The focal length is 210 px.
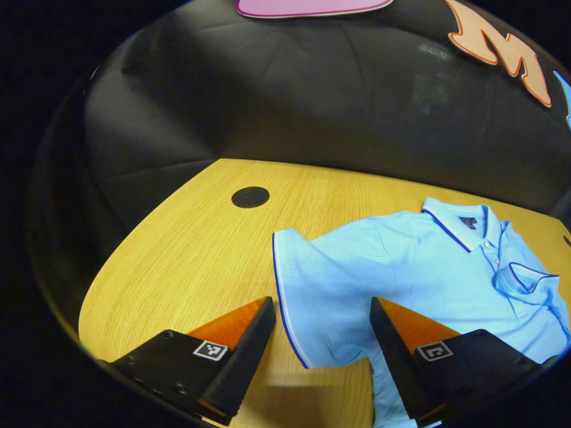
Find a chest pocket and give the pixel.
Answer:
(523, 283)

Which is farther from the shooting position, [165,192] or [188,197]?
[165,192]

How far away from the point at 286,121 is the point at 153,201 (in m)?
0.41

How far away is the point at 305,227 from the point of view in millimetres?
235

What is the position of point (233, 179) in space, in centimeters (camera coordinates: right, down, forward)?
(-9.2, -6.8, 34.0)

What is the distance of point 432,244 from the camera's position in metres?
0.20

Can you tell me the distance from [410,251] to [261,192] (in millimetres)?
223

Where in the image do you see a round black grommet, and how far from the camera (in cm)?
[249,197], 29.2 cm

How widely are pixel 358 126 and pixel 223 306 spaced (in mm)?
325

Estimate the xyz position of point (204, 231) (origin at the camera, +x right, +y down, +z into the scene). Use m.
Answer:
(-0.099, 0.024, 0.229)

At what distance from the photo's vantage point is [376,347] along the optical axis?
0.11m

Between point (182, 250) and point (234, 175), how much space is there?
0.626ft

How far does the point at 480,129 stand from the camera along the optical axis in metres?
0.20

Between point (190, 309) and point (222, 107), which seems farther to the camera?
point (222, 107)

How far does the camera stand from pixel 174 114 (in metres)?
0.31

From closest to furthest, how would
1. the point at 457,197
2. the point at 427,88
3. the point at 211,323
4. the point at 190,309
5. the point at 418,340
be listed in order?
the point at 418,340, the point at 211,323, the point at 190,309, the point at 427,88, the point at 457,197

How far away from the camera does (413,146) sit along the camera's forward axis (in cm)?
27.3

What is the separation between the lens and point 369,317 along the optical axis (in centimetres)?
13.2

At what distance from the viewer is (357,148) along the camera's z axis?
30.8 centimetres
